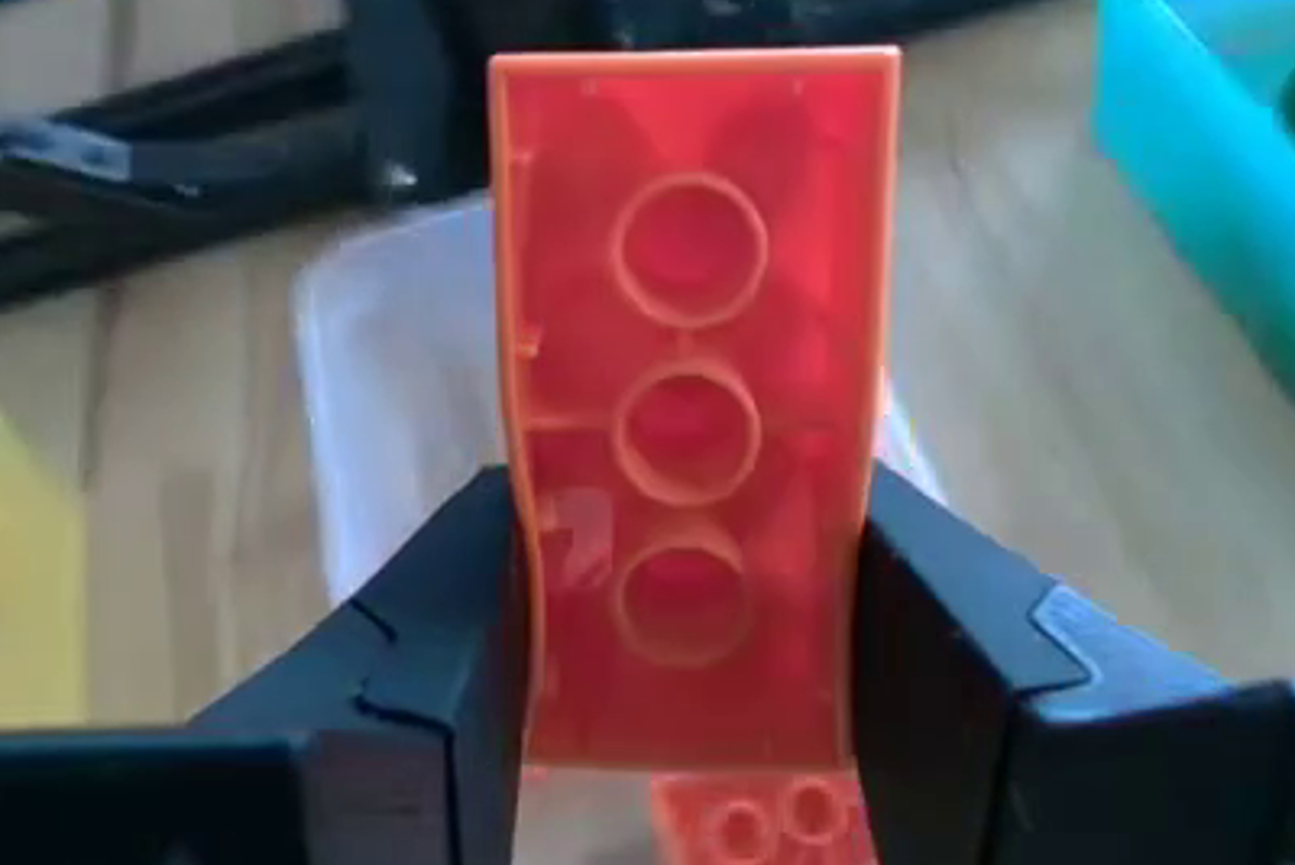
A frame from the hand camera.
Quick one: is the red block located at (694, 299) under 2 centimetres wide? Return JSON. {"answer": false}
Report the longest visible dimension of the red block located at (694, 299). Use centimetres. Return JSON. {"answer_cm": 6.0}
